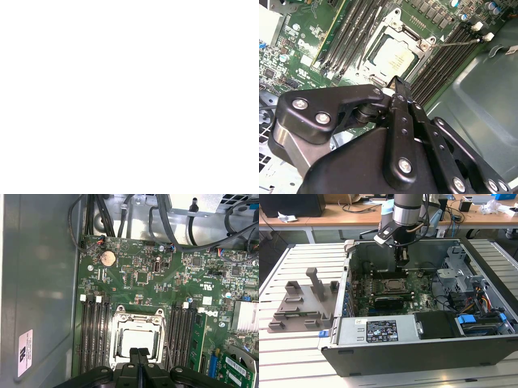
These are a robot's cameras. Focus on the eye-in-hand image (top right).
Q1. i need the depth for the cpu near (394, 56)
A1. 8.2 inches

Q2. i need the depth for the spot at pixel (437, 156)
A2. 3.1 inches

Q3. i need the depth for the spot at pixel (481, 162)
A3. 3.8 inches

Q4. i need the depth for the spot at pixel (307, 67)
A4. 8.6 inches

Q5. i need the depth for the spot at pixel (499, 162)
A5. 4.9 inches

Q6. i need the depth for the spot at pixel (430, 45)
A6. 8.1 inches

